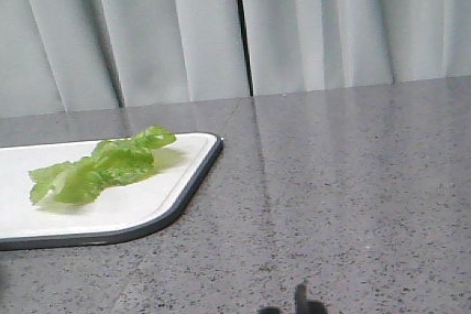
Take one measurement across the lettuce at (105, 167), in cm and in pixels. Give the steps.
True size ≈ 13.4 cm
Opposite edges: (31, 199), (175, 138)
Size in pixels = √((175 − 31)² + (199 − 138)²) = 156 px
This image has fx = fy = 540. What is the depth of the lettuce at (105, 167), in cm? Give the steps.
Depth = focal length × true size / size in pixels = 540 × 13.4 / 156 = 46.4 cm
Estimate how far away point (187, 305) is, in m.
0.304
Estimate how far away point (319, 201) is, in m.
0.416
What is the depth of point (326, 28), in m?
0.730
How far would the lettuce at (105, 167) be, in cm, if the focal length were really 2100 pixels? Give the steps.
Depth = focal length × true size / size in pixels = 2100 × 13.4 / 156 = 180.4 cm
